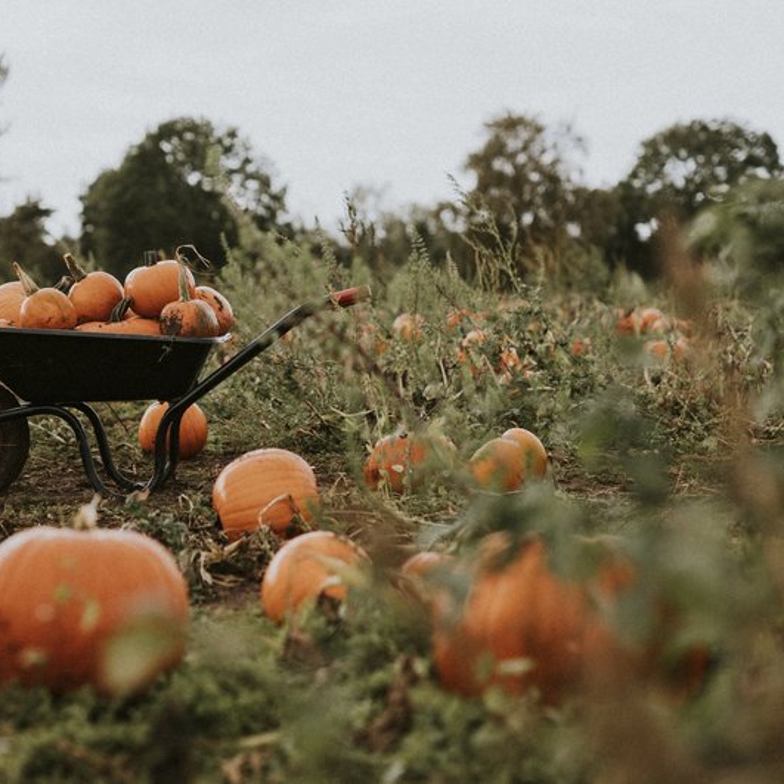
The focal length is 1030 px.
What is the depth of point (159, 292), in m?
3.947
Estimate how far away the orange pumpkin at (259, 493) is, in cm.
310.9
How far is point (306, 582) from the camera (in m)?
2.238
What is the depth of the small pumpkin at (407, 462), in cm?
348.2
